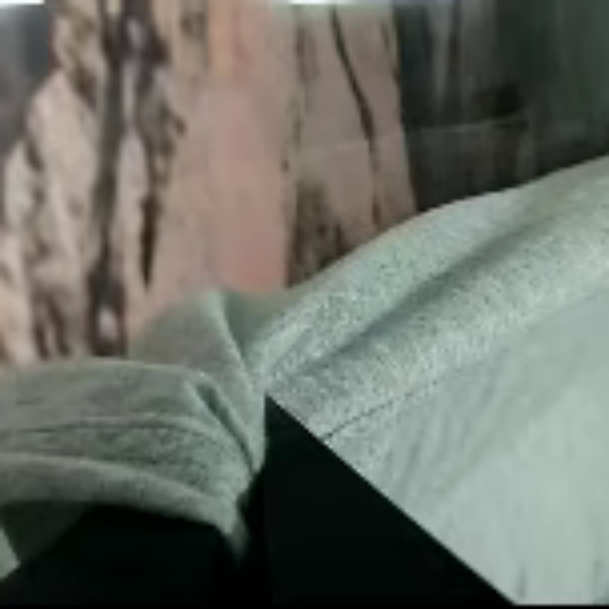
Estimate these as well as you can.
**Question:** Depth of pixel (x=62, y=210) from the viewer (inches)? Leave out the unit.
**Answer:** 11.7

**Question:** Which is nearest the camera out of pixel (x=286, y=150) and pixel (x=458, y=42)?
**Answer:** pixel (x=286, y=150)

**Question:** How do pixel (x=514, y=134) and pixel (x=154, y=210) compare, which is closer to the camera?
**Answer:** pixel (x=154, y=210)

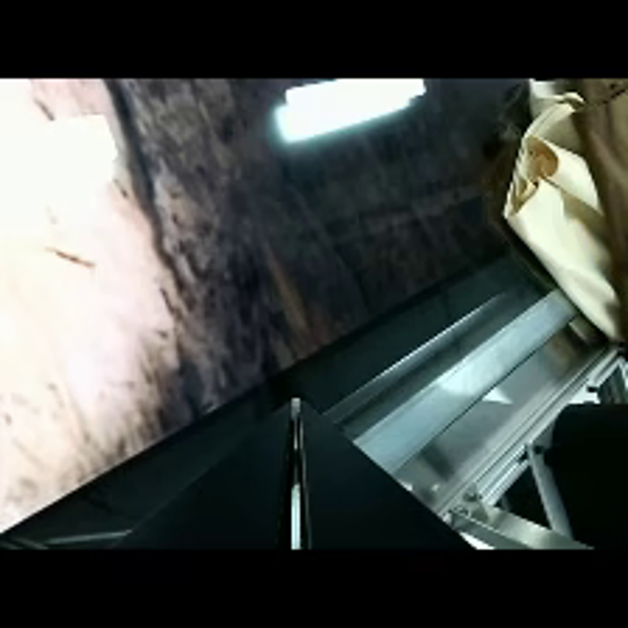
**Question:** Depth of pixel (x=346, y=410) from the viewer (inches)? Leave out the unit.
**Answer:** 19.7

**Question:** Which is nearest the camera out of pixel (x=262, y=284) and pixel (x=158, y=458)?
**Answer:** pixel (x=158, y=458)

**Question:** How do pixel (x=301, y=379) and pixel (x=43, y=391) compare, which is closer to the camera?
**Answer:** pixel (x=43, y=391)

